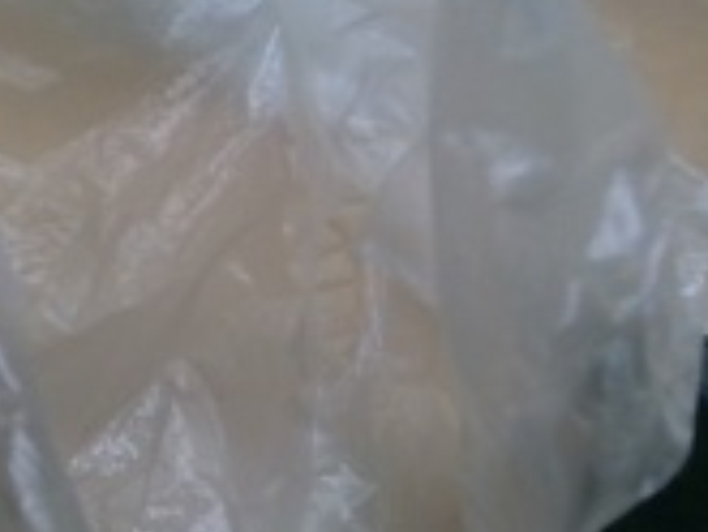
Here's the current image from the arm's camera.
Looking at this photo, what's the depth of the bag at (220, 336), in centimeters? approx. 10.1 centimeters
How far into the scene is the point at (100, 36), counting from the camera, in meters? approx. 0.133 meters
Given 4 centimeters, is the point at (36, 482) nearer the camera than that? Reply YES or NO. NO
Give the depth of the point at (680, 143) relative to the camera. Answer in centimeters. approx. 14.9 centimeters
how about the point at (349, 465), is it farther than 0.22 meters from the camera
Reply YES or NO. NO
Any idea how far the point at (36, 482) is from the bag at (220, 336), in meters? approx. 0.027 meters
